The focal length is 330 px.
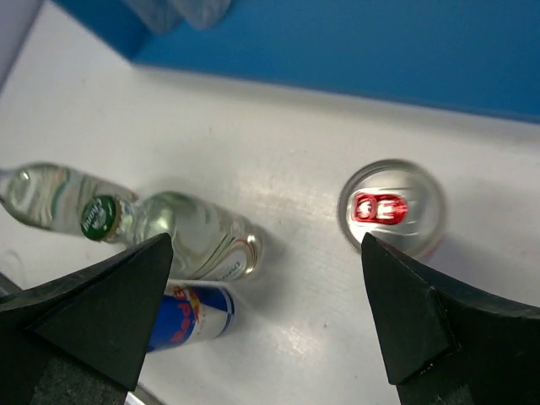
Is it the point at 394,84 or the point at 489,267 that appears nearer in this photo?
the point at 489,267

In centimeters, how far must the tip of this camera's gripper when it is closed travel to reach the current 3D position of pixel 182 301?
13.6

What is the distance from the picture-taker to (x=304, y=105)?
0.346 metres

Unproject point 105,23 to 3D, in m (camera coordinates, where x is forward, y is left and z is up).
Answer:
(0.415, 0.217, 0.225)

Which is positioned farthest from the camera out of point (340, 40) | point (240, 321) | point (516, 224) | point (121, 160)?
point (121, 160)

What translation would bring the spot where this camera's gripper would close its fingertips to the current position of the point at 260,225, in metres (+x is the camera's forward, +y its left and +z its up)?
(0.183, 0.011, -0.006)

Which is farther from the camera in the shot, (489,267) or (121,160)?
(121,160)

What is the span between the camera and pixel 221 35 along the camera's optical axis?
0.405 m

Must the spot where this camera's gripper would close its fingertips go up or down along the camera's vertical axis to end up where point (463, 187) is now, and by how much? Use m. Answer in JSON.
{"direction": "up", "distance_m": 0.029}

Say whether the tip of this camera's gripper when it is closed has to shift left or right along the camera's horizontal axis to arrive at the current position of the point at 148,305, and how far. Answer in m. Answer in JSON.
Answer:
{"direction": "left", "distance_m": 0.043}

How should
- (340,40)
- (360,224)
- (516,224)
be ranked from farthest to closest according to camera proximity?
(340,40) > (516,224) > (360,224)

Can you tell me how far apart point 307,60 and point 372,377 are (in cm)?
30.4

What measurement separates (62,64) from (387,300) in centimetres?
64.9

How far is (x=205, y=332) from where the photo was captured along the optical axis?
279mm

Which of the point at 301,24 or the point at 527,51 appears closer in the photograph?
the point at 527,51

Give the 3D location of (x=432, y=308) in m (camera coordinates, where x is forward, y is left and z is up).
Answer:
(0.077, -0.037, -0.025)

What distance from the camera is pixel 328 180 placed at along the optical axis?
31.6 cm

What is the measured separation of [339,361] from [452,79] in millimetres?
258

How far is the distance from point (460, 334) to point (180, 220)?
187 millimetres

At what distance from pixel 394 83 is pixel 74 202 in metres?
0.316

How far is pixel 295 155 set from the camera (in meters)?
0.336

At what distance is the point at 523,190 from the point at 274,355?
24.5 centimetres

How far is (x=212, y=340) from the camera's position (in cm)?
32.3

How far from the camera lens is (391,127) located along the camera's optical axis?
304mm

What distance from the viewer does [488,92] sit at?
270mm

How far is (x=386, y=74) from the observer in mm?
310

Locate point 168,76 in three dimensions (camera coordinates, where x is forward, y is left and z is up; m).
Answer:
(0.440, 0.144, 0.166)
